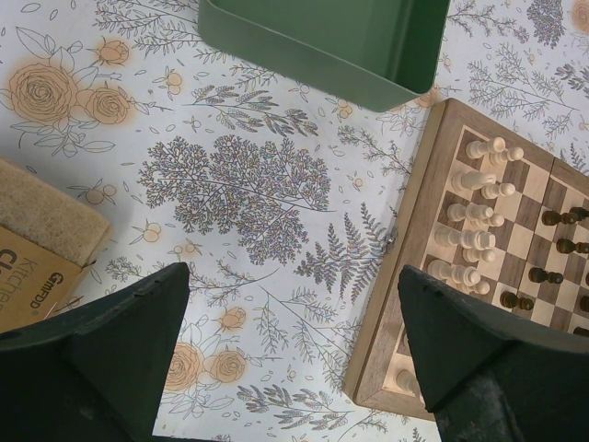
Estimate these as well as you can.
Between the surface at [57, 236] and the surface at [317, 388], the one closer to the camera is the surface at [57, 236].
Relative to the camera, the surface at [437, 183] sits at a depth of 12.8 inches.
From the viewpoint of this photo, the pale cream chessmen at [474, 214] is 12.2 inches away.
The surface at [410, 188] is at a depth of 13.0 inches.
From where the picture was taken, the surface at [200, 63] is about 10.9 inches away.
Depth-wise, of the surface at [544, 145] and the surface at [92, 280], the nearer is the surface at [92, 280].
